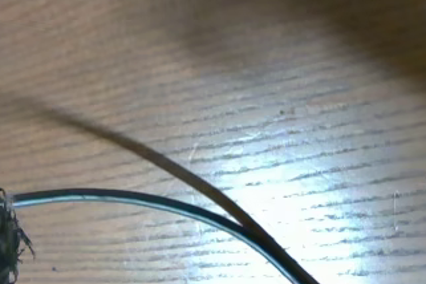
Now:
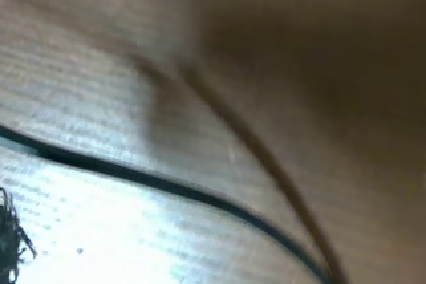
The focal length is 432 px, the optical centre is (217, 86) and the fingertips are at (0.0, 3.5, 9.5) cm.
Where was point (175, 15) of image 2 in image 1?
[9, 68]
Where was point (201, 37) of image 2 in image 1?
[33, 75]
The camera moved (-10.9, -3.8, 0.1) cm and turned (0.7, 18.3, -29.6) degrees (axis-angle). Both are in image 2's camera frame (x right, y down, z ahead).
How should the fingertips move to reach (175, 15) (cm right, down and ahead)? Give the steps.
In image 1: (9, 68)
Lens distortion: small
Corrected for the turn = (9, 68) rotated by (-0.7, -18.3, 29.6) degrees = (-144, -95)
Disparity in x = -144 - 175 = -319 px
Pixels from centre = -144 - 217 = -361 px
Depth = (focal length * move right - pixels from centre * move ahead) / disparity = (432 * (-10.9) - (-361) * 0.1) / (-319) = (-4708.8 - (-36.1)) / (-319) = -4672.7 / (-319) = 14.6 cm
Right of the camera = (x - centre x) * depth / focal length = (175 - 217) * 14.6 / 432 = -1.4 cm
Down from the camera = (y - centre y) * depth / focal length = (15 - 86) * 14.6 / 432 = -2.4 cm
From the fingertips = (right, down, depth) - fingertips = (-1.4, -2.4, 14.6) - (0.0, 3.5, 9.5) = (-1.4, -5.9, 5.1) cm
Between the fingers? no
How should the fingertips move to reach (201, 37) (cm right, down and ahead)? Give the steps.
In image 1: (33, 75)
Lens distortion: small
Corrected for the turn = (33, 75) rotated by (-0.7, -18.3, 29.6) degrees = (-118, -70)
Disparity in x = -118 - 201 = -319 px
Pixels from centre = -118 - 217 = -335 px
Depth = (focal length * move right - pixels from centre * move ahead) / disparity = (432 * (-10.9) - (-335) * 0.1) / (-319) = (-4708.8 - (-33.5)) / (-319) = -4675.3 / (-319) = 14.7 cm
Right of the camera = (x - centre x) * depth / focal length = (201 - 217) * 14.7 / 432 = -0.5 cm
Down from the camera = (y - centre y) * depth / focal length = (37 - 86) * 14.7 / 432 = -1.7 cm
From the fingertips = (right, down, depth) - fingertips = (-0.5, -1.7, 14.7) - (0.0, 3.5, 9.5) = (-0.5, -5.2, 5.2) cm
Between the fingers? no
